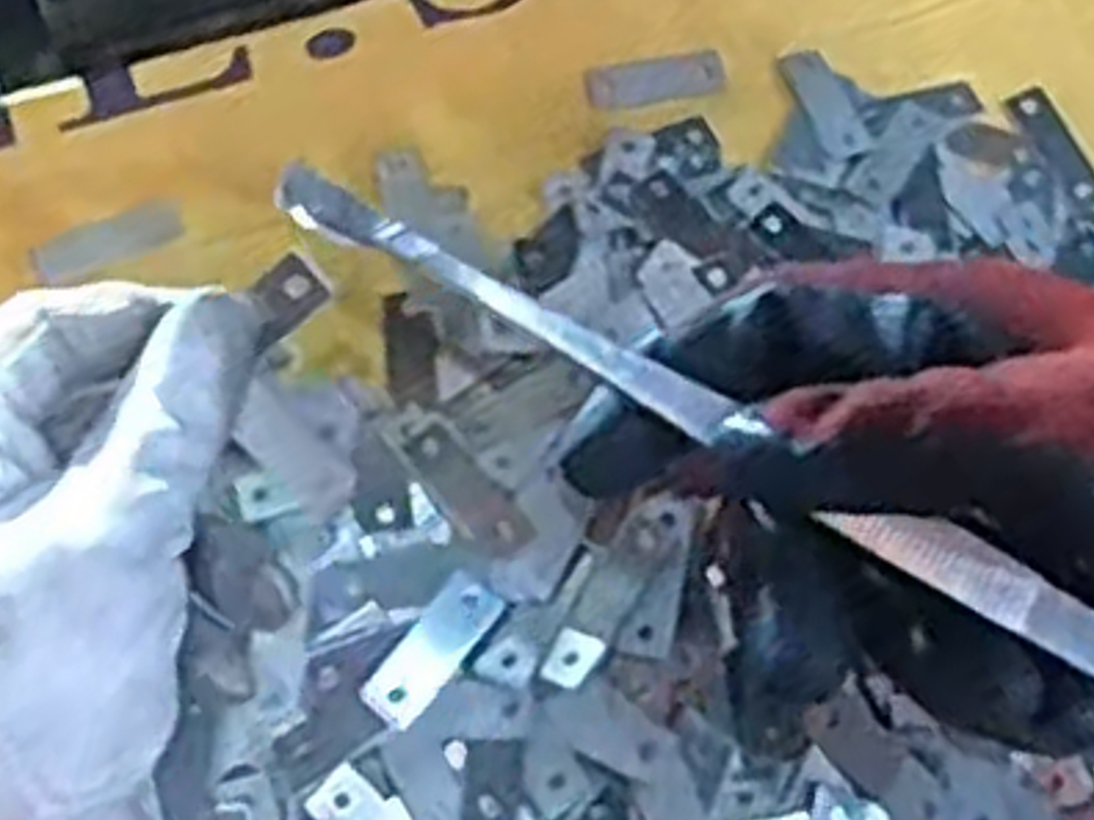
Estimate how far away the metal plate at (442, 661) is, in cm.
34.8
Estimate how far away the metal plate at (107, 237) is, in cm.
40.6
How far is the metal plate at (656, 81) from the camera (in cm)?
44.1
